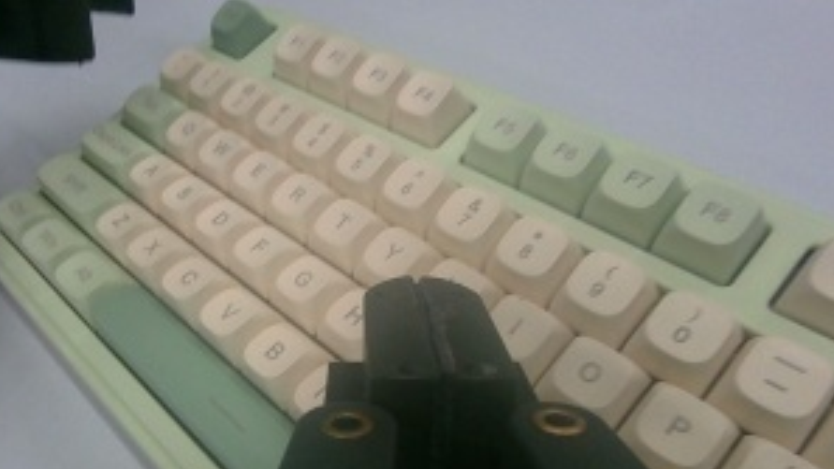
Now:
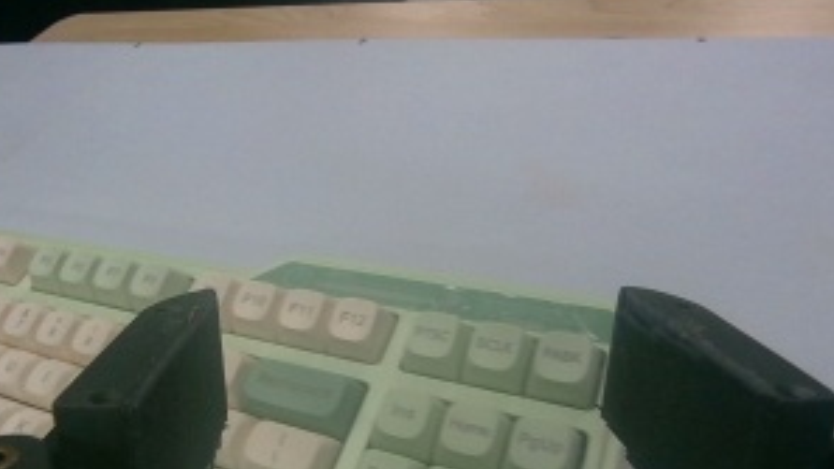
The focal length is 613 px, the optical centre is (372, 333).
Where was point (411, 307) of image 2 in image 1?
out of view
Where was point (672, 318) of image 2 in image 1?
on the gripper
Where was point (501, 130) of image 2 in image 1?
out of view
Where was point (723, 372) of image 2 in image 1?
on the gripper
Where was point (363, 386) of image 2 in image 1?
out of view
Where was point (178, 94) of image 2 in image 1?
out of view
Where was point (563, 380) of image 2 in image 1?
out of view
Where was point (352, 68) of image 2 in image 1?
out of view
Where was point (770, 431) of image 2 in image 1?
on the gripper
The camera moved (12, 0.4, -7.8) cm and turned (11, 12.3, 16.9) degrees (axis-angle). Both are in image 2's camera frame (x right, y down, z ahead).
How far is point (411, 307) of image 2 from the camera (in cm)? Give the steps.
In image 1: out of view, so can't triangulate
Estimated depth ≈ 20.0 cm
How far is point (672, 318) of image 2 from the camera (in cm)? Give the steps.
In image 1: it moves with the camera, so can't triangulate
Estimated depth ≈ 9.0 cm
